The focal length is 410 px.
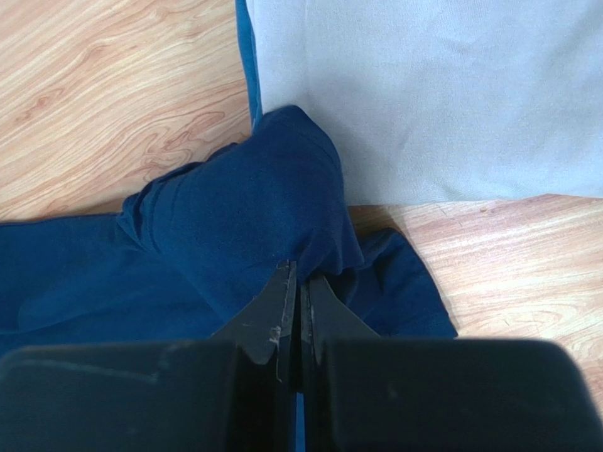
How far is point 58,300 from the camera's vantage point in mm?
347

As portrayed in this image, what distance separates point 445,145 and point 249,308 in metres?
0.134

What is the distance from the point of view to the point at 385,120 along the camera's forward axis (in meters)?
0.196

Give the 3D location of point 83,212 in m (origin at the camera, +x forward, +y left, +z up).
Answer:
(0.327, 0.176, 0.011)

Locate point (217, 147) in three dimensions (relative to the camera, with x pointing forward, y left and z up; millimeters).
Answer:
(283, 59, 55)

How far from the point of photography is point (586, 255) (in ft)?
0.807

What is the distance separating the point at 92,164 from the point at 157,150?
6.0cm

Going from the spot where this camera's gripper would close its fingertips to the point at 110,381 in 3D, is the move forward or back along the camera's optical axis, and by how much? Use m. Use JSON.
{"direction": "back", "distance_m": 0.117}

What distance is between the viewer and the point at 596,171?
17.8 centimetres

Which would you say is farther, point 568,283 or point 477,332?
point 477,332

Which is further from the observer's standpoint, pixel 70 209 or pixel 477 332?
pixel 70 209

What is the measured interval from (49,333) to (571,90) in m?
0.424

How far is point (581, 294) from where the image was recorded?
0.253 meters

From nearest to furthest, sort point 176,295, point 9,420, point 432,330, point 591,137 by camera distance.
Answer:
point 9,420, point 591,137, point 432,330, point 176,295

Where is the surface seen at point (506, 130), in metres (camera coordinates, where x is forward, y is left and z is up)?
(0.181, -0.093, 0.043)

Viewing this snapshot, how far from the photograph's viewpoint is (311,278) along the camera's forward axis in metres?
0.124

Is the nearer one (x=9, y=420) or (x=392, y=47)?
(x=9, y=420)

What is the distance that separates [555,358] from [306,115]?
18.5cm

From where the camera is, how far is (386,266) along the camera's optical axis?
27.0cm

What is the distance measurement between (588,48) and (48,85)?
0.339 m

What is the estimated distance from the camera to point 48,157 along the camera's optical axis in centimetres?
32.0

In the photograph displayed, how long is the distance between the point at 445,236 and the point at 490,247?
2.8 centimetres

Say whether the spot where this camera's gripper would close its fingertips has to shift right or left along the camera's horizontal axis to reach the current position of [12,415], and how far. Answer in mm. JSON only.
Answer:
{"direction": "left", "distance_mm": 22}

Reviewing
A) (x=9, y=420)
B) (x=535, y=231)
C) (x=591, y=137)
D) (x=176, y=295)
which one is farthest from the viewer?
(x=176, y=295)

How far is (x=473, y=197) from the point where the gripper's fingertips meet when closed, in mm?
102

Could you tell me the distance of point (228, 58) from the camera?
264 mm

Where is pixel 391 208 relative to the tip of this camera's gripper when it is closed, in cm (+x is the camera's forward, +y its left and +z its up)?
(11.7, -5.9, 2.8)
